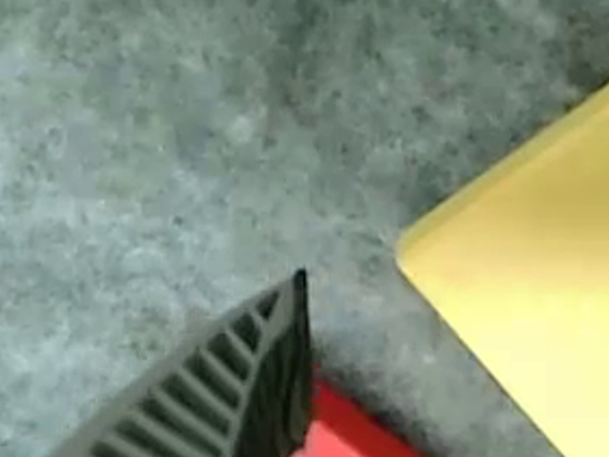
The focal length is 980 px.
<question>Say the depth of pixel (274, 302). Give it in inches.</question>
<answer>4.7in.</answer>
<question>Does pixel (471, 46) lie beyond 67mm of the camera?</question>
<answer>Yes.</answer>
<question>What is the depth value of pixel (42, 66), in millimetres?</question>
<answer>143mm.</answer>
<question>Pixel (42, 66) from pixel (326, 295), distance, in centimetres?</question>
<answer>5.2cm.</answer>
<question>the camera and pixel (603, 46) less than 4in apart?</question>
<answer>No.</answer>
